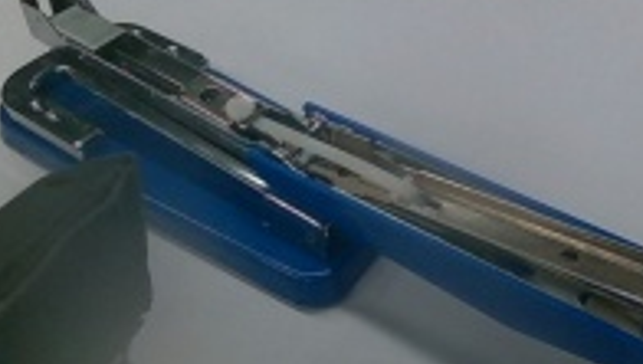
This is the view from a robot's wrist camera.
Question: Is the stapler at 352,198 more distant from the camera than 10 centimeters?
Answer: Yes.

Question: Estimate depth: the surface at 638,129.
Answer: 22.4 centimeters.

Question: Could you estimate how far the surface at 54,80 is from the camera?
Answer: 22.9 centimeters.

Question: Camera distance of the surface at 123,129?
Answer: 21.3 centimeters.

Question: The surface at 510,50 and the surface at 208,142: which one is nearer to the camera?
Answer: The surface at 208,142.

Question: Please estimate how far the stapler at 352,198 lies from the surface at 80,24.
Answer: 10.9 centimeters.

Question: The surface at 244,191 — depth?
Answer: 19.3 centimeters.

